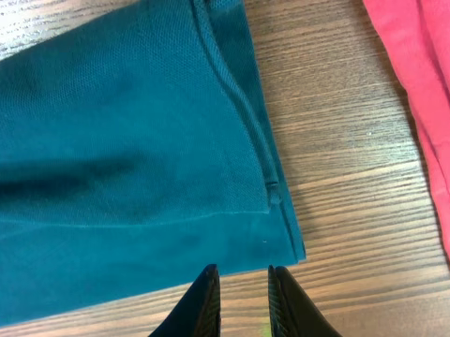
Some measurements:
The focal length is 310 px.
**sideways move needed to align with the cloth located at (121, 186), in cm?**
That's 7.6 centimeters to the left.

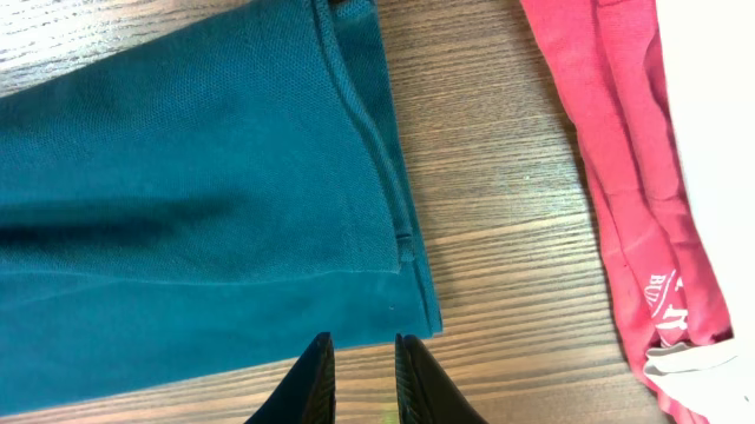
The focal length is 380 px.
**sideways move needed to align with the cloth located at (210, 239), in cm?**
That's 7.6 centimeters to the left.

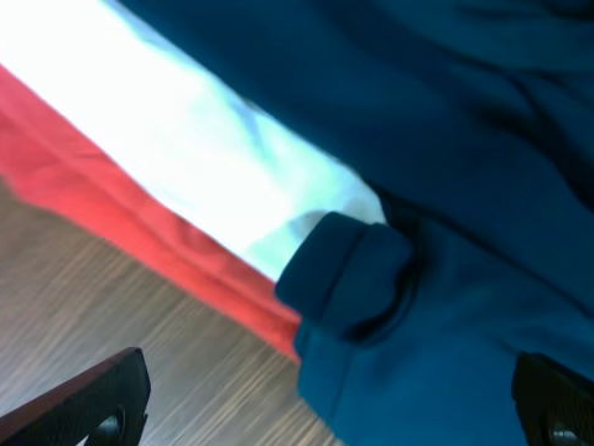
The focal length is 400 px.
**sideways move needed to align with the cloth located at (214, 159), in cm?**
That's 5.3 centimeters to the left.

